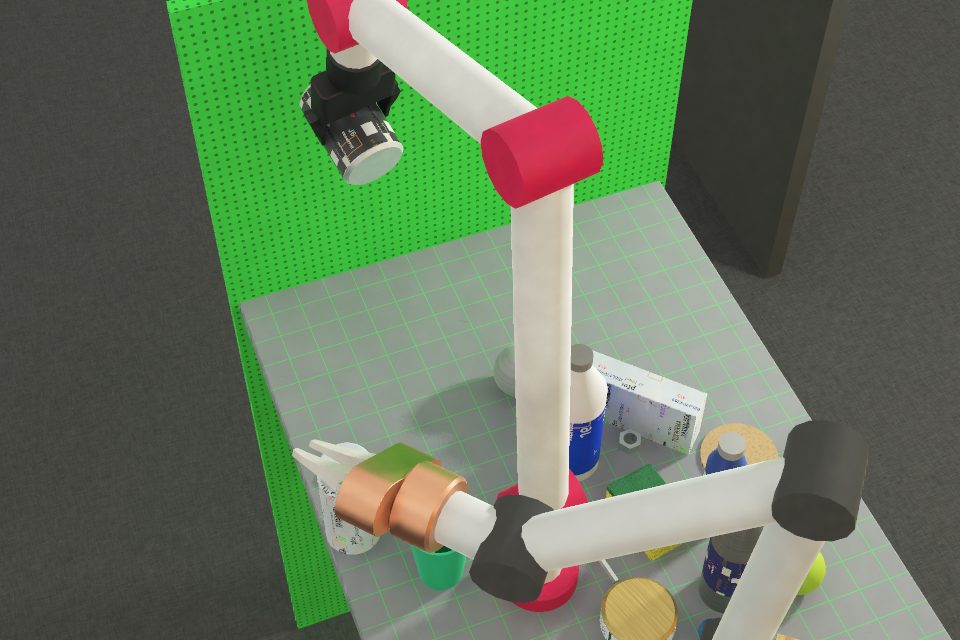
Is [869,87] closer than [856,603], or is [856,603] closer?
[856,603]

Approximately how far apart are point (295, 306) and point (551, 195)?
805mm

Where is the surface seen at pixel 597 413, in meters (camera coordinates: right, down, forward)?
(0.133, 0.106, 1.675)

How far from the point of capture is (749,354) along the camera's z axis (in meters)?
1.894

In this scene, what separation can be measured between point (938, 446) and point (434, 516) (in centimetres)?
188.9

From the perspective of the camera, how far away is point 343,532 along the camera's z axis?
5.470ft

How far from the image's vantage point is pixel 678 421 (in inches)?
69.14

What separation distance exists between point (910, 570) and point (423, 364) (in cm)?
130.7

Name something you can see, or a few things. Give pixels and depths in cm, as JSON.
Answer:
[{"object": "can", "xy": [638, 611], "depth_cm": 163.1}, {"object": "nut", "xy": [632, 436], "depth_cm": 180.7}]

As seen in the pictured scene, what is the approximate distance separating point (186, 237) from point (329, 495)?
1.761 metres

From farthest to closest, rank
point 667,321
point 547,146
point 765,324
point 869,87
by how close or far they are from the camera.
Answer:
point 869,87 > point 765,324 > point 667,321 > point 547,146

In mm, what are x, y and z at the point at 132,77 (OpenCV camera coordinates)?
(-843, -588, 3581)

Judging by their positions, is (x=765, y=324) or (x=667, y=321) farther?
(x=765, y=324)

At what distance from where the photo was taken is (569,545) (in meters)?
1.254

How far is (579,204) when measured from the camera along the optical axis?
6.737 feet

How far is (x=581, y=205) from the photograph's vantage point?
80.80 inches

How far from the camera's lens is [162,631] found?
2.678 metres

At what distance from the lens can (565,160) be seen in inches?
46.00
